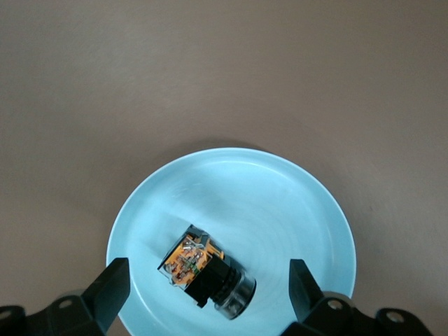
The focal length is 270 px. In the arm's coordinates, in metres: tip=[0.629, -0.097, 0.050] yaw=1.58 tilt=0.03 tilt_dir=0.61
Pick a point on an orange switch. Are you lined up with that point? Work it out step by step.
Orange switch: pixel (206, 272)
Spot straight below the gripper: (211, 252)
Offset right in the picture: about -0.003 m
Offset up in the picture: about -0.013 m
Picture right, in the arm's axes = (cos(yaw), sin(yaw)) = (cos(1.58), sin(1.58)) = (-0.009, 1.000)
Picture up, in the arm's axes = (-sin(yaw), cos(yaw)) = (-1.000, -0.009)
Move = offset right * picture right + offset up * picture up = -0.003 * (-0.009, 1.000) + (-0.013) * (-1.000, -0.009) = (0.013, -0.003) m
New position = tip + move = (0.629, -0.097) + (0.013, -0.003) = (0.642, -0.100) m
Distance to move = sqrt(0.013^2 + (-0.003)^2) = 0.013 m
Lined up (within 0.02 m)? 0.013 < 0.02, so yes
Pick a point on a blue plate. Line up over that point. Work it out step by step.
Blue plate: pixel (244, 189)
Spot straight below the gripper: (211, 252)
Offset right in the picture: about 0.026 m
Offset up in the picture: about 0.043 m
Picture right, in the arm's axes = (cos(yaw), sin(yaw)) = (cos(1.58), sin(1.58)) = (-0.009, 1.000)
Picture up, in the arm's axes = (-sin(yaw), cos(yaw)) = (-1.000, -0.009)
Move = offset right * picture right + offset up * picture up = 0.026 * (-0.009, 1.000) + 0.043 * (-1.000, -0.009) = (-0.043, 0.026) m
New position = tip + move = (0.629, -0.097) + (-0.043, 0.026) = (0.586, -0.071) m
Distance to move = sqrt((-0.043)^2 + 0.026^2) = 0.050 m
Already lined up (within 0.02 m)? 0.050 >= 0.02, so no
